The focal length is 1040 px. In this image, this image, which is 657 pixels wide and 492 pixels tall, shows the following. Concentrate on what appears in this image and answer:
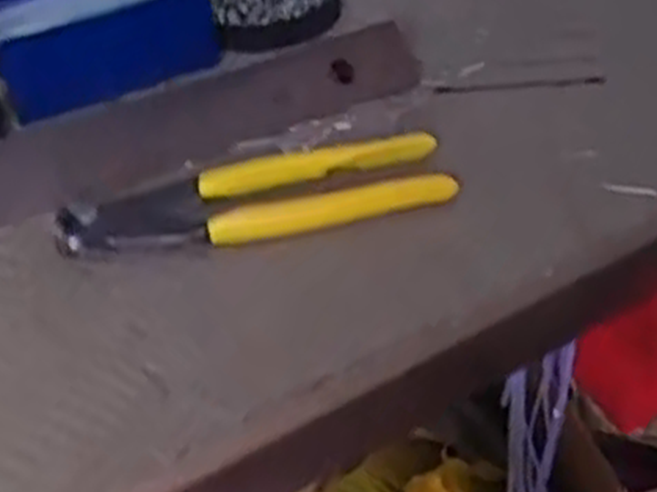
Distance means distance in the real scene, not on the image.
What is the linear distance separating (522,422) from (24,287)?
0.660m

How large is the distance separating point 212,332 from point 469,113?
0.180 meters

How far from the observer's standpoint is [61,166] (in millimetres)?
501

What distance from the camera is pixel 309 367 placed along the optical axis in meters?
0.380

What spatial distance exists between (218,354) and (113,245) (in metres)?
0.084

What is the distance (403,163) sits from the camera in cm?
46.7

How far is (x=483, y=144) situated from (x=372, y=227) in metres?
0.077

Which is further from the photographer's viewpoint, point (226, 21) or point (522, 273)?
point (226, 21)

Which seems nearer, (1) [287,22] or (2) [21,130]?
(2) [21,130]

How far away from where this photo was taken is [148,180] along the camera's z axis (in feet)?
1.594

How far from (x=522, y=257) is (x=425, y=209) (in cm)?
5.2

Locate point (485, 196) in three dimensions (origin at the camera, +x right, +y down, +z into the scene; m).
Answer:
(0.068, -0.021, 0.445)

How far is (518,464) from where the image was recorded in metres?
1.022

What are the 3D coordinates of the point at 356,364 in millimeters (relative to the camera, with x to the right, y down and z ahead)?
(10, 43, 381)

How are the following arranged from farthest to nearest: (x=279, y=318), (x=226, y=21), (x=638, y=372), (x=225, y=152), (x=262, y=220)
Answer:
(x=638, y=372), (x=226, y=21), (x=225, y=152), (x=262, y=220), (x=279, y=318)

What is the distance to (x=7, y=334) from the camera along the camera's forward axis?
41.0 centimetres

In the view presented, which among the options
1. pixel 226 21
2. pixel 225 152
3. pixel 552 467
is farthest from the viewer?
pixel 552 467

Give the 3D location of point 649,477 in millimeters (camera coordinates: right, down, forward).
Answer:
(356, 257, 1137)

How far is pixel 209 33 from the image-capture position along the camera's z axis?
1.809 feet

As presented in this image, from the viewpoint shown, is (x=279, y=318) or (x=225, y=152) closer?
(x=279, y=318)

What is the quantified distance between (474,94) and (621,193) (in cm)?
10.7

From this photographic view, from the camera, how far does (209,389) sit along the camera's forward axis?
1.229 ft

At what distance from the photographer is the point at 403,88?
51.6 centimetres
